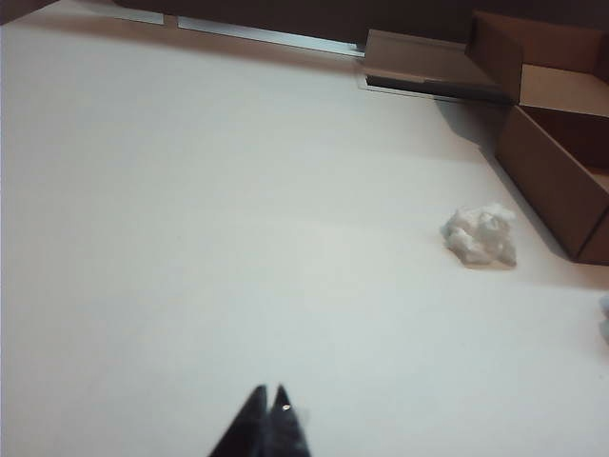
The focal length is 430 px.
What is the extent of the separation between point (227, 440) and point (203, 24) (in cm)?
74.9

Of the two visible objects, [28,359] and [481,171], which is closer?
[28,359]

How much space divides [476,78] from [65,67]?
59.5 cm

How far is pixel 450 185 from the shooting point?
0.43m

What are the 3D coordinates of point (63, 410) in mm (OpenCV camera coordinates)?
(-117, 85, 204)

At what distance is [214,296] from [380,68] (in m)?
0.55

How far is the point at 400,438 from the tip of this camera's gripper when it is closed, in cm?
14.8

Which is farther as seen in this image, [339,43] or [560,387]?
[339,43]

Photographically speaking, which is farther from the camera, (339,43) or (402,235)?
(339,43)

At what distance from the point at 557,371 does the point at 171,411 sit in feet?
0.73

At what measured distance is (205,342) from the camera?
24.4cm

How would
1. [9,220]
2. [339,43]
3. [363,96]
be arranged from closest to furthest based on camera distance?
[9,220] < [363,96] < [339,43]

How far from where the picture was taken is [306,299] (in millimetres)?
281

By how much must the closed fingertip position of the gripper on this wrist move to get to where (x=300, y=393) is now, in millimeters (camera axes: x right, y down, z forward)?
(3, 48, 133)

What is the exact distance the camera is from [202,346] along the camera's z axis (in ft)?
0.80

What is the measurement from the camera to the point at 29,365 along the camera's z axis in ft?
0.72

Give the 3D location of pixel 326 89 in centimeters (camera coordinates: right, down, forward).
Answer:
(1.9, -19.2, 59.1)

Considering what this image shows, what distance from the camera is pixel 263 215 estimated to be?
13.59 inches

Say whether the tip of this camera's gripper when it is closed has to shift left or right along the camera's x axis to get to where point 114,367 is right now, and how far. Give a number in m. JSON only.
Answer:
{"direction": "left", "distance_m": 0.093}

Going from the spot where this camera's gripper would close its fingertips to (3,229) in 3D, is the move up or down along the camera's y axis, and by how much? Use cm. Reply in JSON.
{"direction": "up", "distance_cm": 3.8}

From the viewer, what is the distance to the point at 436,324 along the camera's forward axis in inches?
11.05

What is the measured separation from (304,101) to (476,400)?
0.41m

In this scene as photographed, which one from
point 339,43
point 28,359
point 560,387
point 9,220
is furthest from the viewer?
point 339,43

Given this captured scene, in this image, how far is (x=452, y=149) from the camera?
498 millimetres

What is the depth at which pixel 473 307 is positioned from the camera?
0.30 meters

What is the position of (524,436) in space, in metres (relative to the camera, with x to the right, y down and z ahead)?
(0.111, 0.108, 0.227)

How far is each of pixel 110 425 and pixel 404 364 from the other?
0.16 m
